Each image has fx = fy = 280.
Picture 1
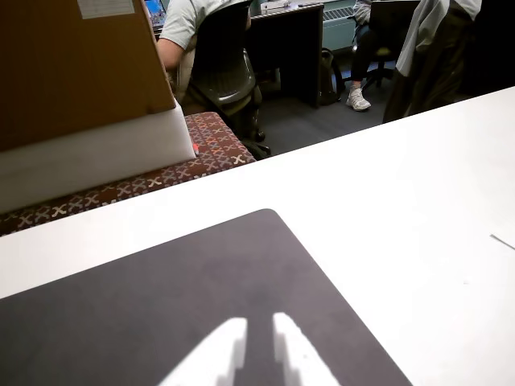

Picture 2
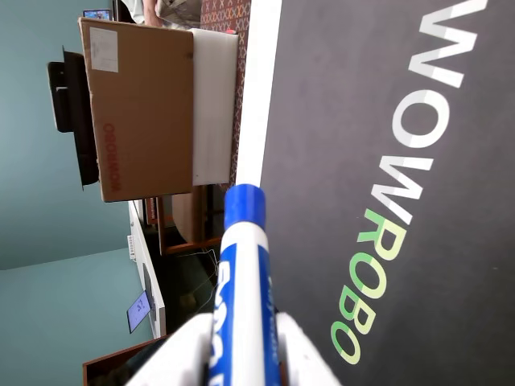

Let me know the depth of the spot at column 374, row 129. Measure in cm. about 22.2 cm
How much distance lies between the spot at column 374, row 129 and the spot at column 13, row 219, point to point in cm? about 320.5 cm
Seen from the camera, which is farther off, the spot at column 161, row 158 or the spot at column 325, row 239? the spot at column 161, row 158
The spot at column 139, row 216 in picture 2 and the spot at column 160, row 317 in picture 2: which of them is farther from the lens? the spot at column 139, row 216 in picture 2
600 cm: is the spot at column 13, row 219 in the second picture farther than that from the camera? no
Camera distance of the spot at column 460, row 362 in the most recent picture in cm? about 18.5 cm
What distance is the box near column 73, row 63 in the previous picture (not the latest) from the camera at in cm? about 45.1 cm
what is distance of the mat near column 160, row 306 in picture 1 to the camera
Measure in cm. about 15.8 cm
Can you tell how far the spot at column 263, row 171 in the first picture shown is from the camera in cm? about 27.1 cm
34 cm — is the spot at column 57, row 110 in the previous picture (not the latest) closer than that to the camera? no
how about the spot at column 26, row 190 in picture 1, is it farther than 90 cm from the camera no
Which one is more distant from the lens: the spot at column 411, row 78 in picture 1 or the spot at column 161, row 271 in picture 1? the spot at column 411, row 78 in picture 1
